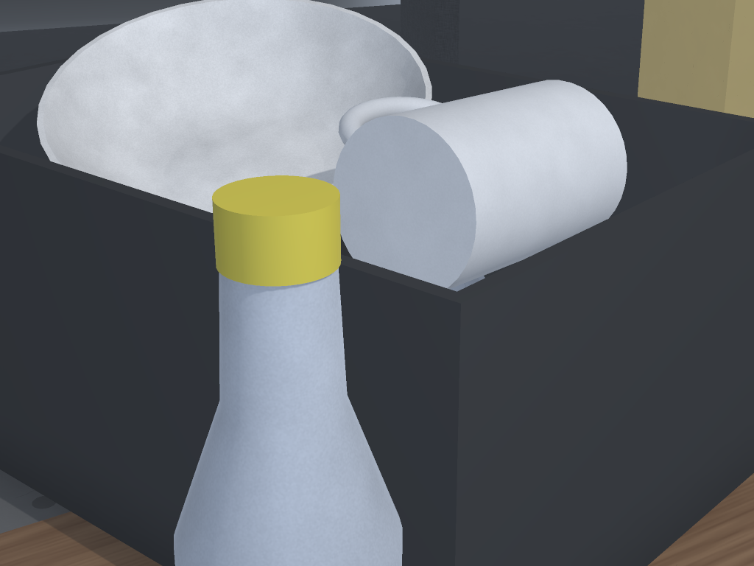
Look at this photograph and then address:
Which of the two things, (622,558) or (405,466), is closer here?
(405,466)

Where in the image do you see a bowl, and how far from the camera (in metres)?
(221,94), 0.679 metres

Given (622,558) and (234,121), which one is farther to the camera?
(234,121)

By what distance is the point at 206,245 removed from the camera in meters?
0.47

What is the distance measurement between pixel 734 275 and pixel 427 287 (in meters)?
0.20

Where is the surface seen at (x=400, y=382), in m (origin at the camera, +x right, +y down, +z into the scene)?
(0.008, 0.033, 0.420)

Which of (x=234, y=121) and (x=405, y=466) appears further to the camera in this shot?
(x=234, y=121)

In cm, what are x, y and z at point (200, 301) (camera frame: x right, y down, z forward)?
(-6.7, 0.7, 48.0)

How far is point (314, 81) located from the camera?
26.56 inches

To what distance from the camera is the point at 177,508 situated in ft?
1.75

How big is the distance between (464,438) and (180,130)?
1.025 ft

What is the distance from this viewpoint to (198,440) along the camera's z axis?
508mm

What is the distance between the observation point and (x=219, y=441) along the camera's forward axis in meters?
0.31

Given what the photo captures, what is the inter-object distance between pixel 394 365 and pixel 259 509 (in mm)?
122

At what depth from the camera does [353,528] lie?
0.31 metres

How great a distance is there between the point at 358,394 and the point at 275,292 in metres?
0.15

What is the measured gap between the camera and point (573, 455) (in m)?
0.47

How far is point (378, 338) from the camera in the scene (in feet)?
1.38
